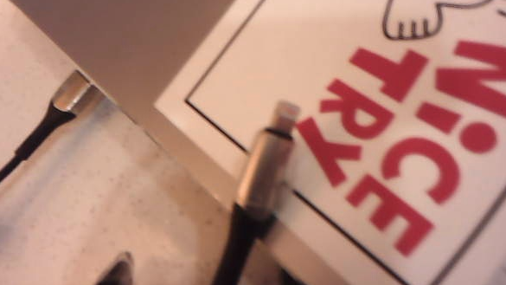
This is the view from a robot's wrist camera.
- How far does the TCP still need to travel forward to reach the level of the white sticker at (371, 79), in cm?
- 2.3cm
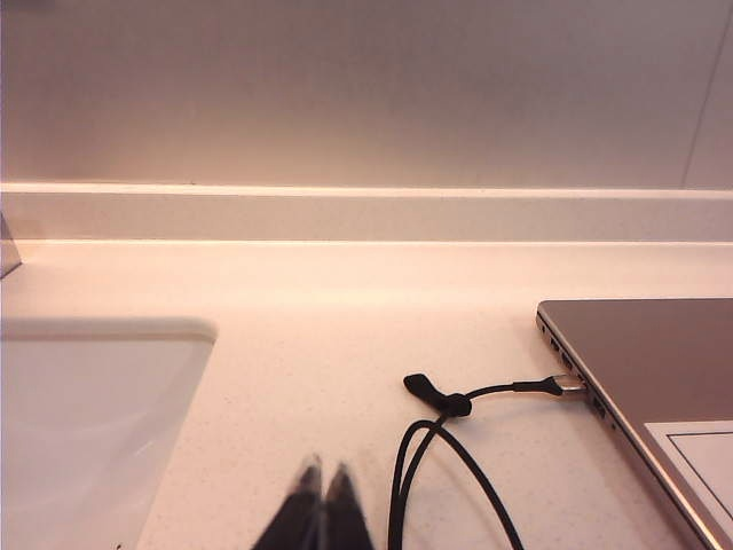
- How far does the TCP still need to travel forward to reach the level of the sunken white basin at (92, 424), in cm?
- 14.2cm
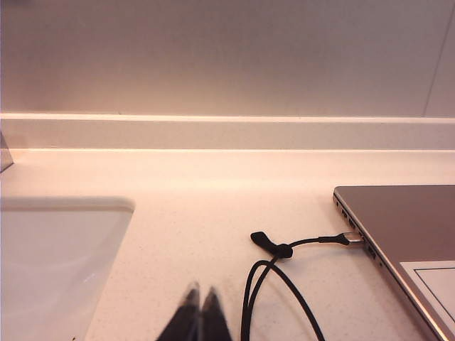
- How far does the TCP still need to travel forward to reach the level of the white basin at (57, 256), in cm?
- 15.0cm
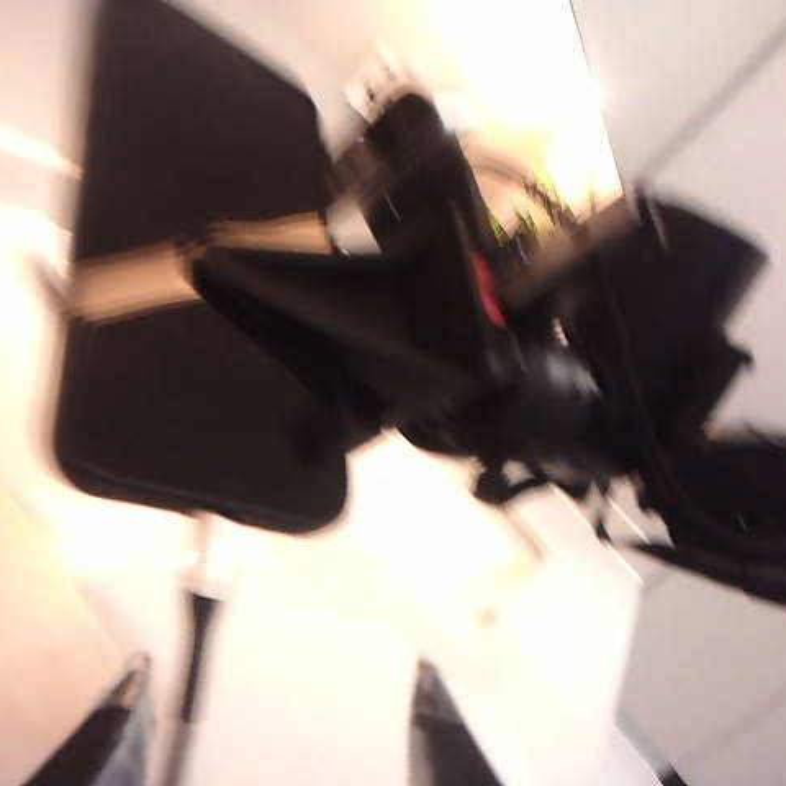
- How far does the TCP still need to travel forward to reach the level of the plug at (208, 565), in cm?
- 6.3cm
